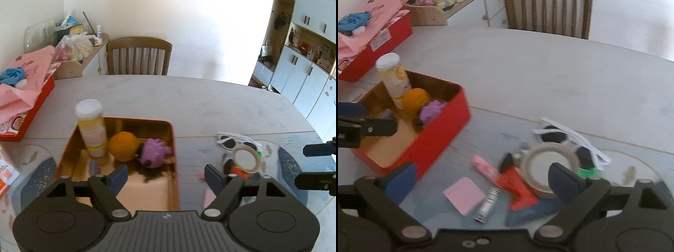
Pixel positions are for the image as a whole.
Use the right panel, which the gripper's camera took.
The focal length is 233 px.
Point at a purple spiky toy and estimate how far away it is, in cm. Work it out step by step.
Location: (432, 109)
Endpoints: (420, 121), (439, 102)
Size in the image = √((439 − 420)² + (121 − 102)²) = 27 px
Actual size ≈ 4.3 cm
Distance from the camera = focal length × actual size ÷ size in the image = 233 × 4.3 ÷ 27 = 37.1 cm
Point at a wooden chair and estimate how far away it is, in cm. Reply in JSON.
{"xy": [547, 5], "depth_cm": 104.6}
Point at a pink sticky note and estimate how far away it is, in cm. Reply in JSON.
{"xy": [464, 194], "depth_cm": 29.2}
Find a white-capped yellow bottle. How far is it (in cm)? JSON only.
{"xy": [394, 78], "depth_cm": 38.6}
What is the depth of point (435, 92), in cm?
42.8
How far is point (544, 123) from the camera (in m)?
0.366
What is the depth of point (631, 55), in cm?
45.5
